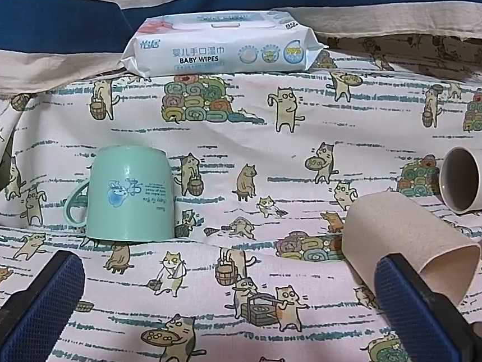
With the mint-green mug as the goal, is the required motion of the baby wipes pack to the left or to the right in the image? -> Left.
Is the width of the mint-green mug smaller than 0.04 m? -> No.
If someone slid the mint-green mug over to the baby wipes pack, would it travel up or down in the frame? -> Up.
